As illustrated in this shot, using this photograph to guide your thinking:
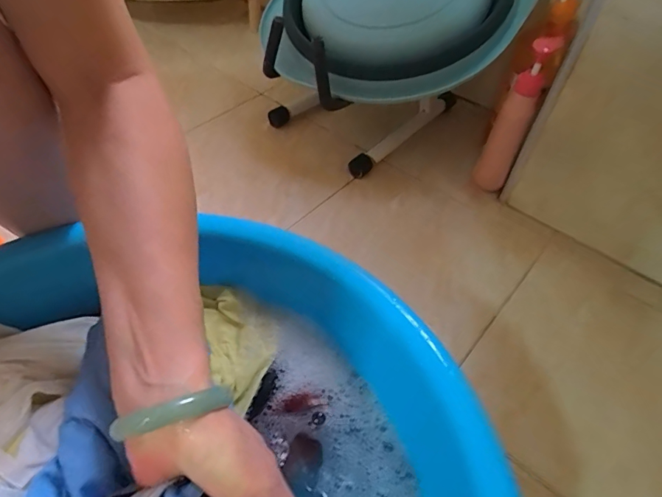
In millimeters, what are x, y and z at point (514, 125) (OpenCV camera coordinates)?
(268, -180, 624)

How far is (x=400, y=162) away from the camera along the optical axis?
0.74 m

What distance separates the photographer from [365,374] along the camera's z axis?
372mm

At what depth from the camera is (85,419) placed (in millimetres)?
282

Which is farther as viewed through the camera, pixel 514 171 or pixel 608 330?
pixel 514 171

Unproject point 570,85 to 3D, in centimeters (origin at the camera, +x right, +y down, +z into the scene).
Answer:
(28.7, -19.5, 51.0)

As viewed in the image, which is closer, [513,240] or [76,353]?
[76,353]

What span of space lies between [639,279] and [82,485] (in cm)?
66.9

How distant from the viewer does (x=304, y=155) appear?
0.74 meters

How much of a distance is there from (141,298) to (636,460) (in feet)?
1.72

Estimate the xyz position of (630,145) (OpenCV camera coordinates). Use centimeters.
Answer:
(37.8, -13.0, 53.7)

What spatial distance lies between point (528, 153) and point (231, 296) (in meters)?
0.47

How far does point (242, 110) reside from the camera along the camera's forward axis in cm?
81.4

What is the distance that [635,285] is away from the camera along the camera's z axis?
0.58 m

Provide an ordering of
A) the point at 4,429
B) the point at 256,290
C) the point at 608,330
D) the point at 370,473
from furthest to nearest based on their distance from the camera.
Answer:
the point at 608,330
the point at 256,290
the point at 370,473
the point at 4,429

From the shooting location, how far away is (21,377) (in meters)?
0.32

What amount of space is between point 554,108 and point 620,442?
0.41 meters

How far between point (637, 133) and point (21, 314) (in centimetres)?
69.2

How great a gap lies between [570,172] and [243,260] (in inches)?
18.97

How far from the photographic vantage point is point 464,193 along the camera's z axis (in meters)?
0.69

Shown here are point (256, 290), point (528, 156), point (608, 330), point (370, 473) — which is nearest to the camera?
point (370, 473)

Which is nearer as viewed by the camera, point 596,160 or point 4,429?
point 4,429

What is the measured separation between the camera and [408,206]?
66.7cm
